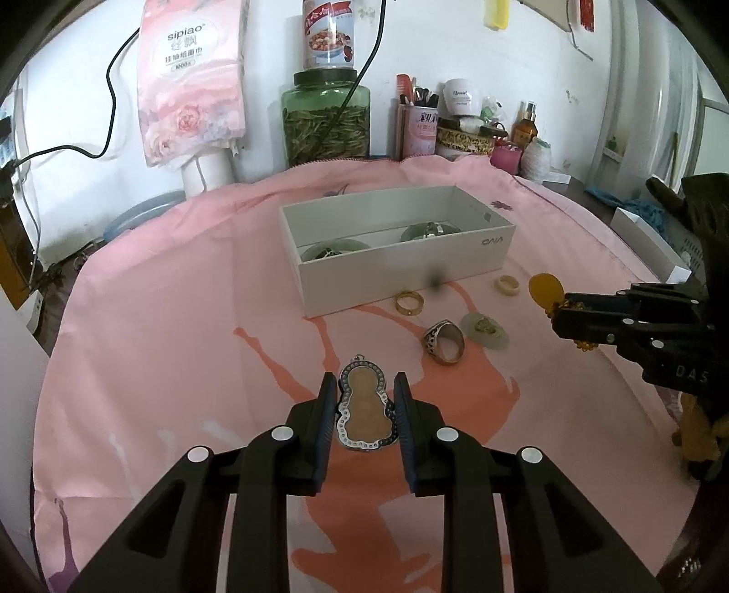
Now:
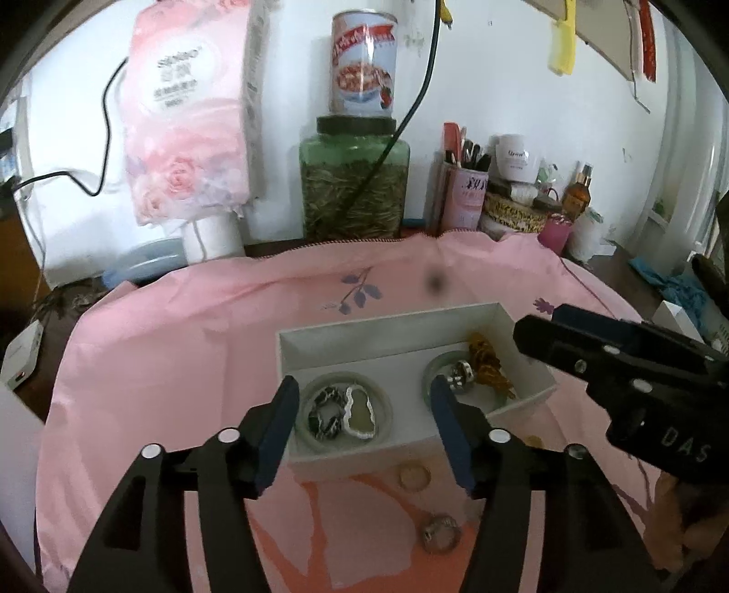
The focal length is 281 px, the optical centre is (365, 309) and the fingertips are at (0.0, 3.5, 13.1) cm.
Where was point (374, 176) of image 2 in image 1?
[343, 111]
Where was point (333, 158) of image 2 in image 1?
[309, 101]
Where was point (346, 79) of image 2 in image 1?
[316, 42]
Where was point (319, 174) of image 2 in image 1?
[299, 114]
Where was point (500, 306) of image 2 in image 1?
[457, 187]
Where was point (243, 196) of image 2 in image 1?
[241, 132]
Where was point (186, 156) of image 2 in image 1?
[193, 104]
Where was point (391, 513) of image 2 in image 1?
[394, 332]
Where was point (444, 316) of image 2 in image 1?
[414, 192]
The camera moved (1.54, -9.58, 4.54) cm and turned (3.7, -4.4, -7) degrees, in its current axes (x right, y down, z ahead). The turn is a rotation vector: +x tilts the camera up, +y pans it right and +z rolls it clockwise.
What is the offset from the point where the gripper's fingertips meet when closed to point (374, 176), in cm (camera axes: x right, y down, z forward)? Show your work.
Same point in image 1: (343, 111)
Lens distortion: too large to triangulate
Depth ≈ 26.0 cm
Right of the camera ≈ 0.9 cm
Down from the camera ≈ -13.4 cm
From the fingertips = (right, down, depth) - fingertips = (0.9, -13.4, 26.0) - (0.0, 3.5, 13.1) = (0.9, -16.9, 12.9) cm
Is that point where the fingertips would close? no
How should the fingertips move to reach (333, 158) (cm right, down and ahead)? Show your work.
Same point in image 1: (309, 101)
Lens distortion: too large to triangulate
Depth ≈ 24.9 cm
Right of the camera ≈ -3.2 cm
Down from the camera ≈ -15.1 cm
From the fingertips = (right, down, depth) - fingertips = (-3.2, -15.1, 24.9) - (0.0, 3.5, 13.1) = (-3.2, -18.6, 11.8) cm
Is that point where the fingertips would close? no
